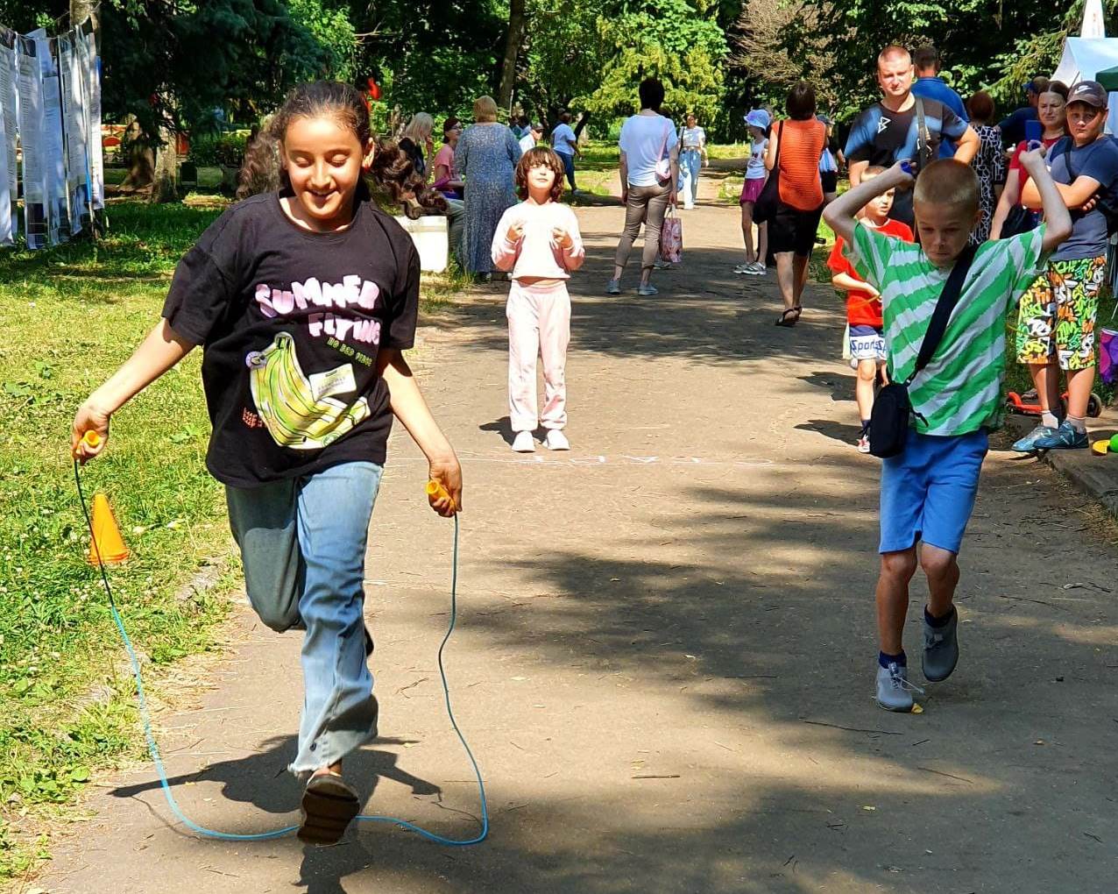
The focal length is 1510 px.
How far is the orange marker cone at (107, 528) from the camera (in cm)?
533.6
